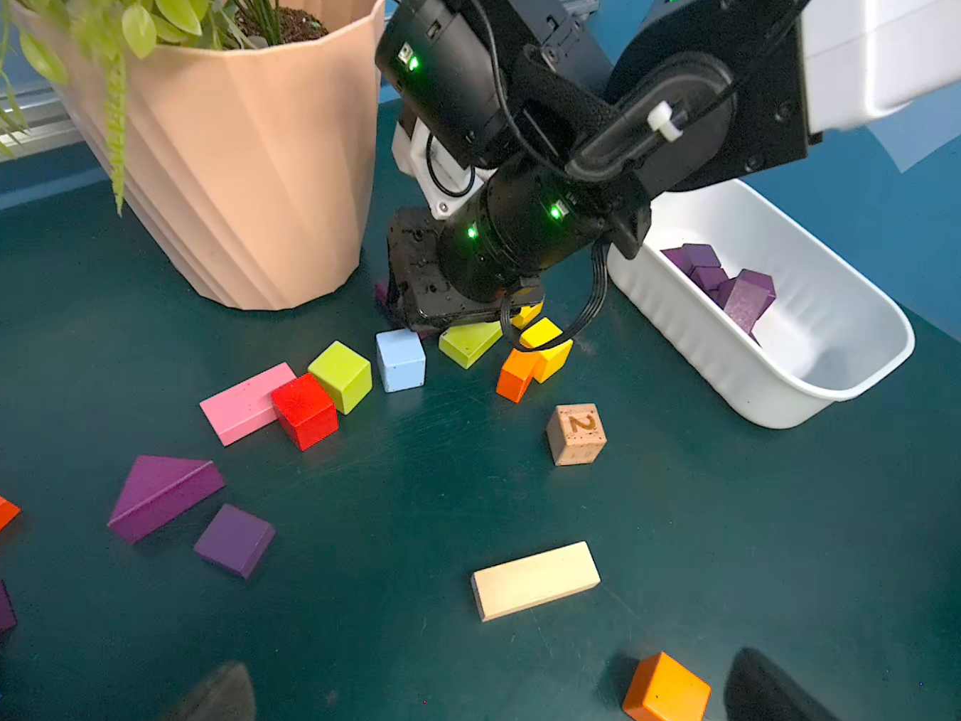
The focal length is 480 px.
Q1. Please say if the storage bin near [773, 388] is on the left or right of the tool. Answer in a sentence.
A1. To line up with the storage bin near [773, 388], the gripper must shift right.

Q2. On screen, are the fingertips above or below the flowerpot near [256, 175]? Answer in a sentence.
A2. The fingertips appear below the flowerpot near [256, 175] in the picture.

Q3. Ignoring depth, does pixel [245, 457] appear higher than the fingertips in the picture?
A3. Yes.

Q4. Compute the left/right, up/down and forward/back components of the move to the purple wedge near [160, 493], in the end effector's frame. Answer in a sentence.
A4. Using the gripper's own axes, the move from the fingertips to the purple wedge near [160, 493] is 17.9cm to the left, 7.5cm down and 15.0cm forward.

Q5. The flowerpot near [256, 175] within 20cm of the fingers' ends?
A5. no

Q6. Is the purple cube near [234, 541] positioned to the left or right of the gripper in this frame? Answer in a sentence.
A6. Relative to my fingers, the purple cube near [234, 541] is on my left.

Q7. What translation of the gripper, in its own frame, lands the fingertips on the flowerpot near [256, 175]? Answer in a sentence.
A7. The fingertips will meet the flowerpot near [256, 175] after a gripper-frame move of 13.1cm to the left, 7.0cm up and 23.3cm forward.

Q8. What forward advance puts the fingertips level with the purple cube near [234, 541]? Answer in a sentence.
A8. Looking down the gripper's axis, the fingertips are behind the purple cube near [234, 541] by 14.1cm.

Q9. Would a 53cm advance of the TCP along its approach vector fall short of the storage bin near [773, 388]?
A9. no

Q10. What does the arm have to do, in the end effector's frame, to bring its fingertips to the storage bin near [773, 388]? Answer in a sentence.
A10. Measured from the fingertips in the gripper's own frame, the storage bin near [773, 388] lies 21.1cm to the right, 6.6cm down and 25.2cm forward.

